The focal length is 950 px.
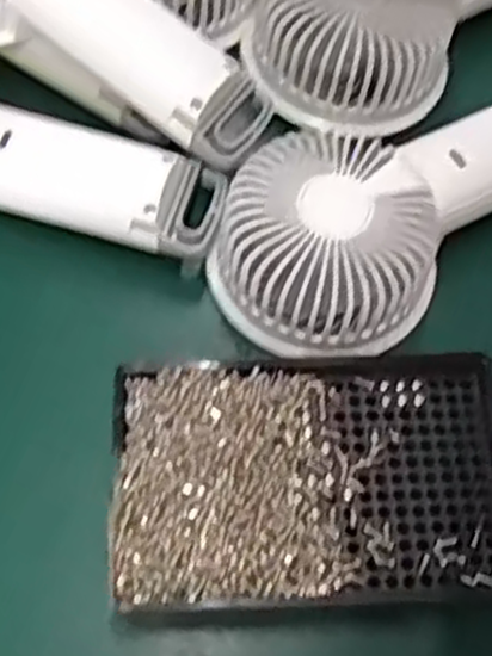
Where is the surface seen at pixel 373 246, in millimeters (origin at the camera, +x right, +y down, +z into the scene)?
(46, -29, 348)

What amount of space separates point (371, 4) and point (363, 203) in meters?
0.106

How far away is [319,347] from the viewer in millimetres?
362

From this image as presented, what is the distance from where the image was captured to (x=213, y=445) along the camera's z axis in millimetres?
325

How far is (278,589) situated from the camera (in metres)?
0.310

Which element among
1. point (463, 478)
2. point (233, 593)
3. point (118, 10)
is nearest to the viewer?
point (233, 593)

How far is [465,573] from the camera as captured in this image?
320 mm

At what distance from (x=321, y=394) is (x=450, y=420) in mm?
48

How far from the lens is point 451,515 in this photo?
33.0 cm

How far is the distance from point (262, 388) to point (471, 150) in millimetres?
127

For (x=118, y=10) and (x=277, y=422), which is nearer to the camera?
(x=277, y=422)

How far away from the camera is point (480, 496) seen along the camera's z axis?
1.095 ft

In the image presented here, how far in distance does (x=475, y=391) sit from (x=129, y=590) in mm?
146

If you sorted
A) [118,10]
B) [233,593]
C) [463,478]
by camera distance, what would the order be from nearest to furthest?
[233,593], [463,478], [118,10]

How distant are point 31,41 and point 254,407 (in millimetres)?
176

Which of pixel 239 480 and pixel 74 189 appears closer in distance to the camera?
pixel 239 480

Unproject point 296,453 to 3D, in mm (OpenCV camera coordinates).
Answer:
(18, 45, 335)

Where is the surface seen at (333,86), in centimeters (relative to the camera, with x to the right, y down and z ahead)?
(3.6, -9.9, 40.2)

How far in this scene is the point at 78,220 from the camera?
369 millimetres

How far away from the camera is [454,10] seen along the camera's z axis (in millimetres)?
411

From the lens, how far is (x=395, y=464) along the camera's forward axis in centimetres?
33.8

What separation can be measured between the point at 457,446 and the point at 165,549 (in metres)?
0.112

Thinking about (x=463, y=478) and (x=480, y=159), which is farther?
(x=480, y=159)
